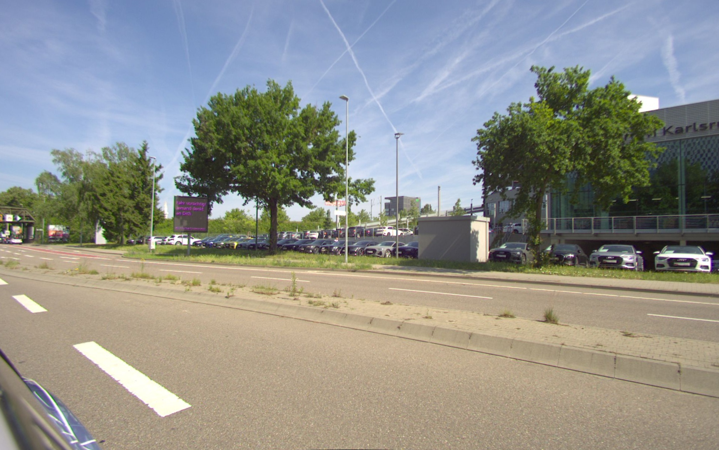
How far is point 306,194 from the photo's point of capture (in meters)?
27.7

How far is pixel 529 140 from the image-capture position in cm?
1478

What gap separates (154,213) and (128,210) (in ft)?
9.65

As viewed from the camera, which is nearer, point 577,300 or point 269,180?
point 577,300

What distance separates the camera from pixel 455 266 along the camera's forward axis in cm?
1929

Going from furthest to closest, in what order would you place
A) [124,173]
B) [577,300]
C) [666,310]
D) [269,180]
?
[124,173] > [269,180] > [577,300] > [666,310]

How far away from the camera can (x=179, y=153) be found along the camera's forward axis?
28133 millimetres

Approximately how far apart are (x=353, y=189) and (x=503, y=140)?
17.4m

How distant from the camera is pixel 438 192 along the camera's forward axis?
5436 cm

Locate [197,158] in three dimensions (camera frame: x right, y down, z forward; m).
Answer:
(-11.32, -4.55, 27.03)

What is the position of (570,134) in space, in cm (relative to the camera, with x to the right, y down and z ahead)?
(817, -328, 1411)

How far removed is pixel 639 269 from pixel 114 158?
68168mm

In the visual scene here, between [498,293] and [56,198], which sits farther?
[56,198]

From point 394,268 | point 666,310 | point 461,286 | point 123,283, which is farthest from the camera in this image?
point 394,268

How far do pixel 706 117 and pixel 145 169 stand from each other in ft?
184

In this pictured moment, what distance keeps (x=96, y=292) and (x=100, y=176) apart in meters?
53.3

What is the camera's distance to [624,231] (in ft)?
94.0

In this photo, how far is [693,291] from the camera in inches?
428

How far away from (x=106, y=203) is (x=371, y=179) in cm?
4155

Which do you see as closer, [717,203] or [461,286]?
[461,286]

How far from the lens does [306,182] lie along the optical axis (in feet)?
108

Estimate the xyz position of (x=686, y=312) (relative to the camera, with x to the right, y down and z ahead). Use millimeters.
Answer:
(6625, 1723, 7442)

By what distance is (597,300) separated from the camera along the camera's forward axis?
9.04 metres
